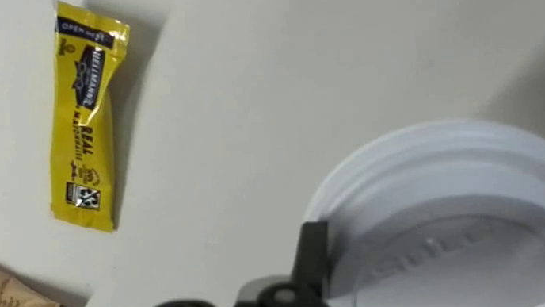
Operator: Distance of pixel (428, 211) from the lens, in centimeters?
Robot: Approximately 14.0 cm.
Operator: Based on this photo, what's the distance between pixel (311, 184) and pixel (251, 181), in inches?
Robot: Looks like 1.1 in.
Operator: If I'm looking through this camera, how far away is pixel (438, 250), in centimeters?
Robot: Pixel (438, 250) sits about 14.6 cm away.
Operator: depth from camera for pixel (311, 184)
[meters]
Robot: Pixel (311, 184) sits about 0.266 m away.
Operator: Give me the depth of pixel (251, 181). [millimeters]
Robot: Maybe 268 mm.
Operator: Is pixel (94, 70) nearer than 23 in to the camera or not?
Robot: yes
